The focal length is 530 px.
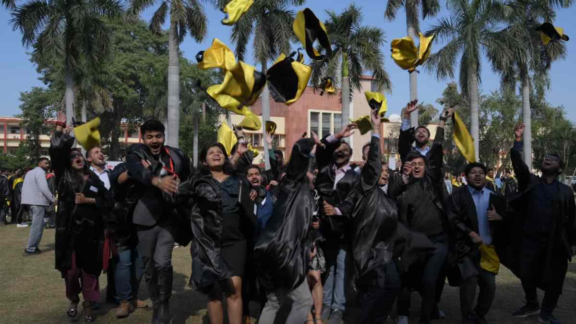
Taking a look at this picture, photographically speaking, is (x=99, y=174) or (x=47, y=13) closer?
(x=99, y=174)

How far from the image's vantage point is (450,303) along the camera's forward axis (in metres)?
6.89

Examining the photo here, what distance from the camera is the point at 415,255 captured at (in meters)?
5.32

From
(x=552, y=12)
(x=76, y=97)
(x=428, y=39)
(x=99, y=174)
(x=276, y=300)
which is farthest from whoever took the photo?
(x=76, y=97)

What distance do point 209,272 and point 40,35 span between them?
21.1 metres

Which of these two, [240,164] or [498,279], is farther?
[498,279]

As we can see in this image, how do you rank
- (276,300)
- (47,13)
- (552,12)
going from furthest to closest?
(552,12), (47,13), (276,300)

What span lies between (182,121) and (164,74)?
6074mm

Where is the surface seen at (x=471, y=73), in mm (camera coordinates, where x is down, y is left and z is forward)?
(-4269, -8851, 25656)

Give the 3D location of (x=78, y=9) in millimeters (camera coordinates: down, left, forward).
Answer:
(-6455, 8908, 22516)

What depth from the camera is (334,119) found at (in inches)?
2665

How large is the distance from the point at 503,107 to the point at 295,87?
4196cm

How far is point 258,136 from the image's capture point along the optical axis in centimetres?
6719

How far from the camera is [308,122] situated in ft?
214

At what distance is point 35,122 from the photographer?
5050 centimetres

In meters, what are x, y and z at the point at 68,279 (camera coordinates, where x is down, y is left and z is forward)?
(1.33, 2.48, 6.01)

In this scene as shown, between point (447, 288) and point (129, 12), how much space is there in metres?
18.2

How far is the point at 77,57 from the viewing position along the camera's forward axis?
2395cm

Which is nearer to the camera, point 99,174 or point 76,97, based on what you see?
point 99,174

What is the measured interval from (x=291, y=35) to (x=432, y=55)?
712 centimetres

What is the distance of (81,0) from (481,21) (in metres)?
18.2

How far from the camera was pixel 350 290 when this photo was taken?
7.30m

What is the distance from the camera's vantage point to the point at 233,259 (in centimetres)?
480
